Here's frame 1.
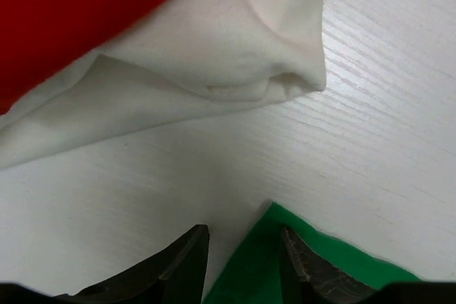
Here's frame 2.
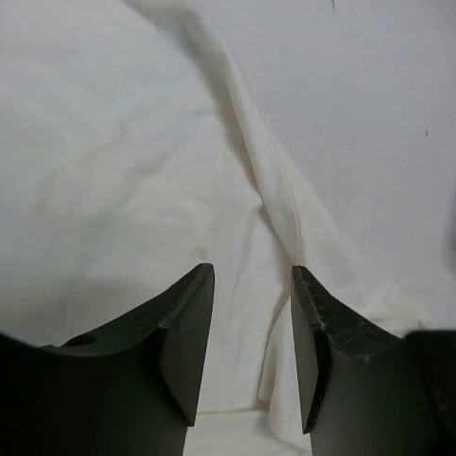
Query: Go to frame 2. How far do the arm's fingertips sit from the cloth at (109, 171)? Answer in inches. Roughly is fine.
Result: 4 in, roughly.
